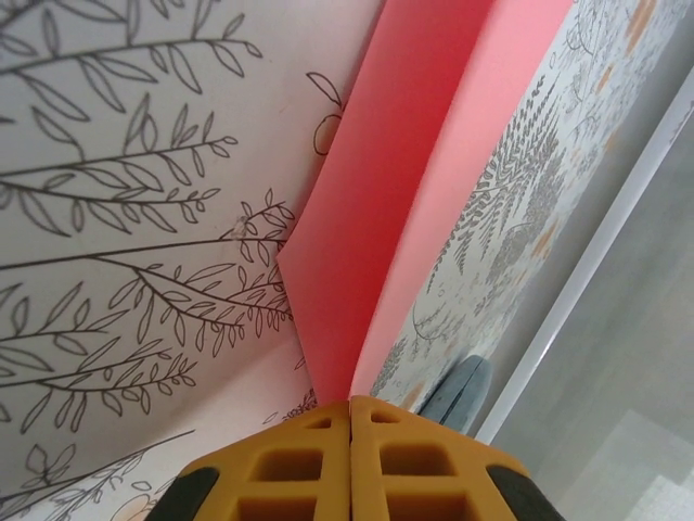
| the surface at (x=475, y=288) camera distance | 27.0cm. |
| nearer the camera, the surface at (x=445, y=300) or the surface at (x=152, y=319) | The surface at (x=152, y=319). |
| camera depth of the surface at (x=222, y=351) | 8.8cm. |
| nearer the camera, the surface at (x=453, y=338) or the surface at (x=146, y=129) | The surface at (x=146, y=129). |
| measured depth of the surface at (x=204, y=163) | 6.2cm. |
